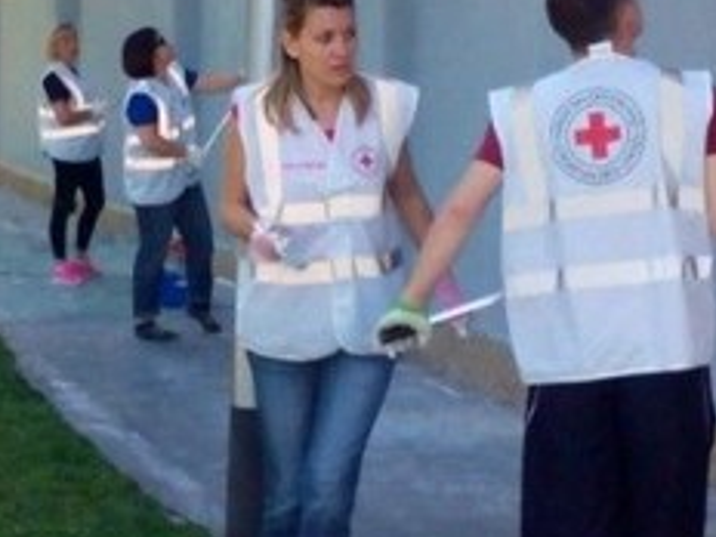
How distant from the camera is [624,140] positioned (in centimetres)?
495

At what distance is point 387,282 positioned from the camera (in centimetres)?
550

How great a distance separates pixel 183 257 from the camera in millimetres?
11929

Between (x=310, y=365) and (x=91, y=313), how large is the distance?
23.5 ft

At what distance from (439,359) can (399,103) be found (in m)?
4.93

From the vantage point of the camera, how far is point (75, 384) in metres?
10.2

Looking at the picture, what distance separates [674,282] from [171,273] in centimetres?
742

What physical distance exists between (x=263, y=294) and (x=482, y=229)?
4600 mm

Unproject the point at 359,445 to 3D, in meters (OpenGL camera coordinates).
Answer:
(0.00, -0.44, -5.53)

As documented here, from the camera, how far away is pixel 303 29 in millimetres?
5466

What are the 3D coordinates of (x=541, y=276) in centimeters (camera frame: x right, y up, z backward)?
(41, -2, -503)

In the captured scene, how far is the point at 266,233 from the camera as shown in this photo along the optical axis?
5.46 metres

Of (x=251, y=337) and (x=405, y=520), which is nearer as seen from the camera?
(x=251, y=337)

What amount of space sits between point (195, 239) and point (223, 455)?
3082mm

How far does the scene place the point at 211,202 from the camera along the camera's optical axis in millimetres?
14367

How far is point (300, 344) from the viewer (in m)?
5.47

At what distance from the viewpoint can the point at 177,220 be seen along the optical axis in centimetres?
1148

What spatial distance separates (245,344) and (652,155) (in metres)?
1.30

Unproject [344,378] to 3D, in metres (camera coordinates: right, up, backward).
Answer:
(-0.03, -0.27, -5.52)
